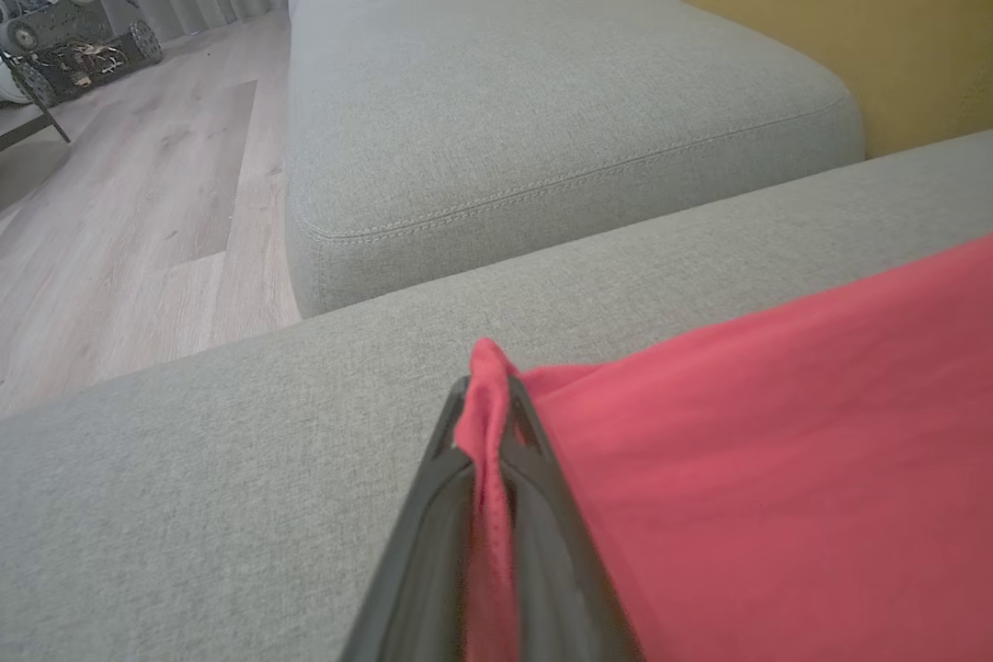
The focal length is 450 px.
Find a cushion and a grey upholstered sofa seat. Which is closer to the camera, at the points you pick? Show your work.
Cushion: pixel (153, 525), depth ≈ 16.4 cm
Grey upholstered sofa seat: pixel (512, 125), depth ≈ 37.7 cm
Compare the depths: 16.4 < 37.7
Answer: cushion
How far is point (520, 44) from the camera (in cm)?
46.6
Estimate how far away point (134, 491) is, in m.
0.178
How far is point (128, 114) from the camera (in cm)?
174.2
